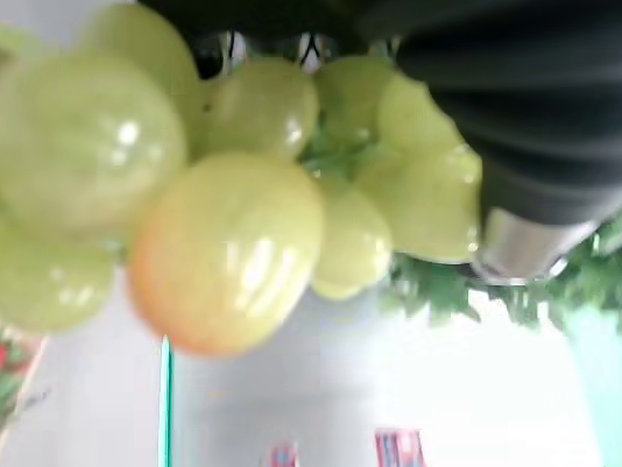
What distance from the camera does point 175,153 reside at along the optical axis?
0.065m

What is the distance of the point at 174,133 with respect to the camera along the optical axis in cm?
6.5

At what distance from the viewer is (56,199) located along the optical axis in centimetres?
5.8

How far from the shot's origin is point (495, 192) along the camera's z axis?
0.073 meters

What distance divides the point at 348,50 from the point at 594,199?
0.070 metres

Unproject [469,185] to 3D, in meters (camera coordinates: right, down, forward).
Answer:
(0.037, -0.011, 0.084)

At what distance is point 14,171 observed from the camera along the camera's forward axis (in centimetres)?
5.8

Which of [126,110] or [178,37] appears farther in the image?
[178,37]

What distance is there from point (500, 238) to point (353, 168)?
0.041 metres

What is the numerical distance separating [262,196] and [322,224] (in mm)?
15

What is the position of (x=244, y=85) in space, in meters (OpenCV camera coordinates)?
(-0.014, -0.032, 0.082)

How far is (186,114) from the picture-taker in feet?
0.265

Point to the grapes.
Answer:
(179, 212)

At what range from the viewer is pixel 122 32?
0.250ft

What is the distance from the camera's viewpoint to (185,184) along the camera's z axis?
6.5cm

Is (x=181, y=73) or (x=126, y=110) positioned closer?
(x=126, y=110)
